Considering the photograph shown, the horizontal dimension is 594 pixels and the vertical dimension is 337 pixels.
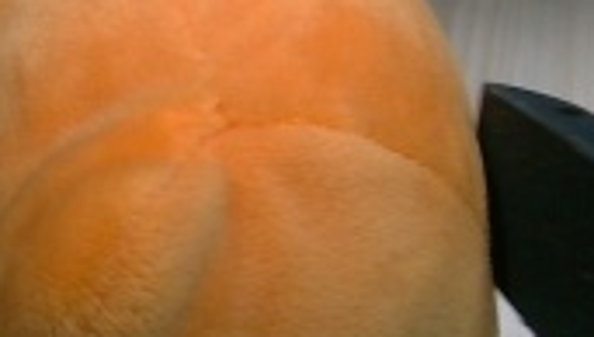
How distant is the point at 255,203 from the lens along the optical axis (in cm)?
7.5

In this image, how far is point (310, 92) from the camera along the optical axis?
0.081 metres

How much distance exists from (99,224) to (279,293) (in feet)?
0.060

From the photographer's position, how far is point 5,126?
8.1 centimetres

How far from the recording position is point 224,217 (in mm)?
74

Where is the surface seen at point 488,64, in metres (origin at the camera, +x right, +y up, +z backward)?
(0.057, 0.033, -0.244)

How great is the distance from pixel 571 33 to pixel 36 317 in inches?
8.80

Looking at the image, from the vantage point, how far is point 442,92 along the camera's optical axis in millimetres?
94

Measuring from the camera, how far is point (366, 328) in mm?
78

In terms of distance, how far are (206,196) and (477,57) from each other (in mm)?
188

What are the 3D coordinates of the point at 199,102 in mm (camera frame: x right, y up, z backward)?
(-10, 7, -77)

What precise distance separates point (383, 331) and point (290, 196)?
16 mm

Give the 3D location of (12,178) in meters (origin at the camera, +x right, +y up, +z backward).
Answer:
(-0.031, -0.001, -0.079)

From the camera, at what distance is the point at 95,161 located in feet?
0.244

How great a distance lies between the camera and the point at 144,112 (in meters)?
0.076

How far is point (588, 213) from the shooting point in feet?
0.282
